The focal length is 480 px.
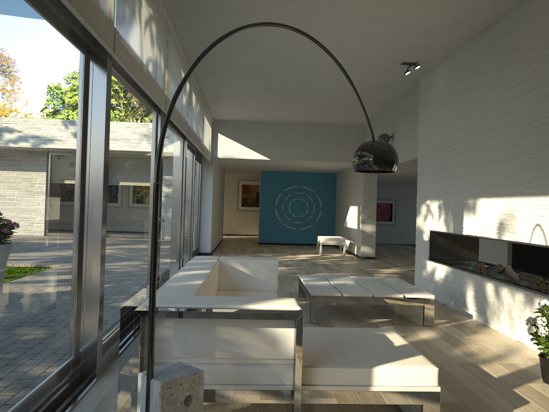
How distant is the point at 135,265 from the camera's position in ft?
13.7

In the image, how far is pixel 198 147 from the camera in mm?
8160

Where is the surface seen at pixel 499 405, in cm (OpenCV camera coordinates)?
(133, 121, 280)

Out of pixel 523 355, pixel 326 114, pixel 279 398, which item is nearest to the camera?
pixel 279 398

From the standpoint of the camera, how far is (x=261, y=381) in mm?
2274

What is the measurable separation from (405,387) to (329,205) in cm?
1207

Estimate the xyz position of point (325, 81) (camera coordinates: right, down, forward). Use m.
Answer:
(0.78, -1.79, 7.22)

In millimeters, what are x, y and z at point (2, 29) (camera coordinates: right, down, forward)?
(-1157, -724, 2026)

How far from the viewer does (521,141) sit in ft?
13.9

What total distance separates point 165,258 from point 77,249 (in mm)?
2718

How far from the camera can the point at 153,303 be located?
1.77m

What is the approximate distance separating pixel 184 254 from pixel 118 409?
228 inches

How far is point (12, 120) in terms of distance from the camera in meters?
2.13

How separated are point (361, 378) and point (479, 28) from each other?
4.11 meters

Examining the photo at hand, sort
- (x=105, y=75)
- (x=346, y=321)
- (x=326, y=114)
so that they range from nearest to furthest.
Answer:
(x=105, y=75)
(x=346, y=321)
(x=326, y=114)

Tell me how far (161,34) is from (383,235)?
1210cm

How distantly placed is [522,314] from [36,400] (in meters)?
3.81

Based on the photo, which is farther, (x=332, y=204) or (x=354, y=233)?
(x=332, y=204)

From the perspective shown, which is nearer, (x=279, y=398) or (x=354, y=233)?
(x=279, y=398)

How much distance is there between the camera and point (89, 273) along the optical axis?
3.03m

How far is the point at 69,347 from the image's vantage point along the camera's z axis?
115 inches

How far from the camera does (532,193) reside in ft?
13.4

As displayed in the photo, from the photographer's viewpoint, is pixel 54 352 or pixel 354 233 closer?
pixel 54 352
